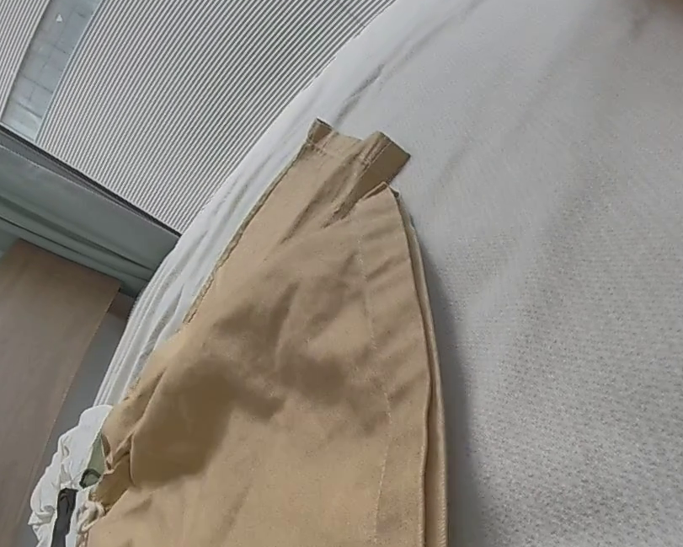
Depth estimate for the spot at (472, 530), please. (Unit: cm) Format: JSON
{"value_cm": 9.6}
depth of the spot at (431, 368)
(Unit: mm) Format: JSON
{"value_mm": 134}
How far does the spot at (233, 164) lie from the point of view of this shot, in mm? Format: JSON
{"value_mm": 1352}
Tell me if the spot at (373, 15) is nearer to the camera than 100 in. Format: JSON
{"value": true}
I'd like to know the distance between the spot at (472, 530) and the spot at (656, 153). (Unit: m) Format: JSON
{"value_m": 0.134}
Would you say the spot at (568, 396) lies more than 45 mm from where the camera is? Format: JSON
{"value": true}
